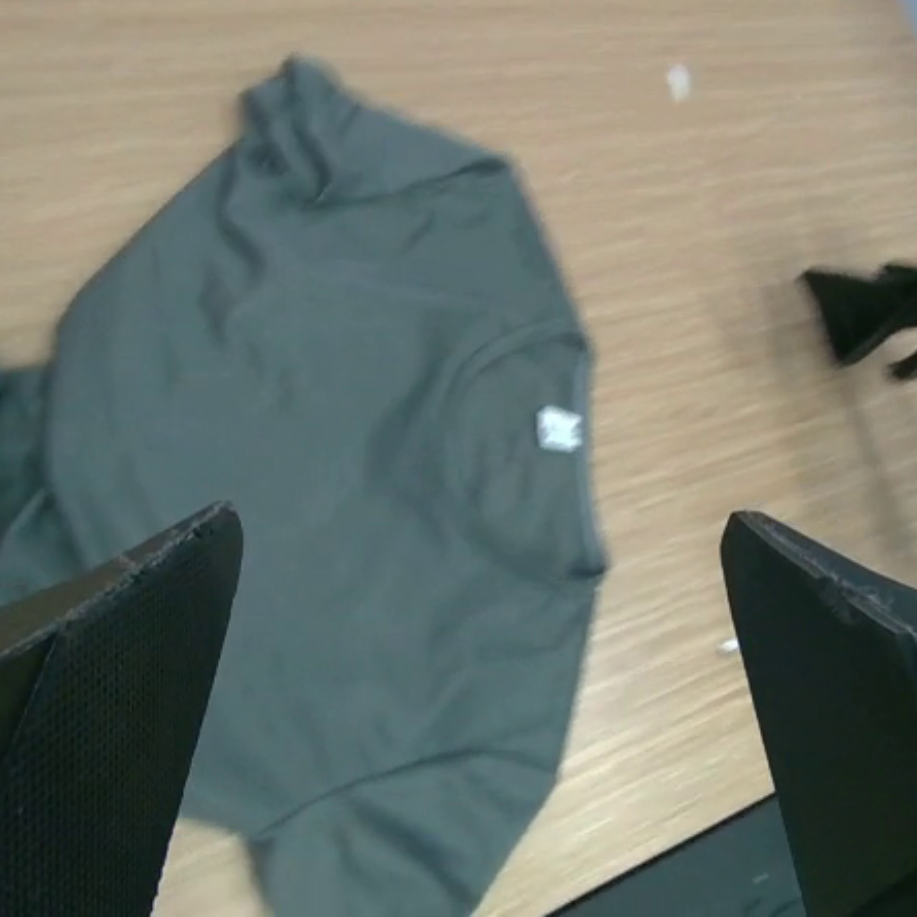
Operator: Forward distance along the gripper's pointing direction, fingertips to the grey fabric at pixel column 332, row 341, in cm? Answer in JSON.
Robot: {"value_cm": 26.9}
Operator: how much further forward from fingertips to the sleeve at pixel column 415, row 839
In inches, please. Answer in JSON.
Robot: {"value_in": 1.0}
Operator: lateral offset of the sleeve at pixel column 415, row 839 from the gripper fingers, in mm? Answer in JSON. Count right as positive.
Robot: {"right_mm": -45}
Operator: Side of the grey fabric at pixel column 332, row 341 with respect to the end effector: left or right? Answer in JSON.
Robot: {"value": "left"}
